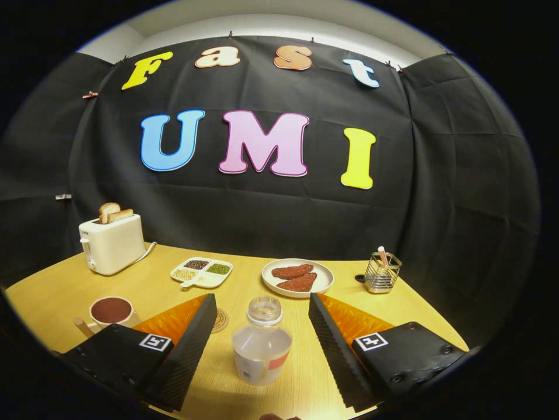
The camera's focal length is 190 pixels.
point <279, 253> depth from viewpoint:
29 in
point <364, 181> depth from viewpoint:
29 in
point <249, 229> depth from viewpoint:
29 in
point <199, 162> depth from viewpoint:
27 in
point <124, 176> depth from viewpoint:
25 in
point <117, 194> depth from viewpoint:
25 in
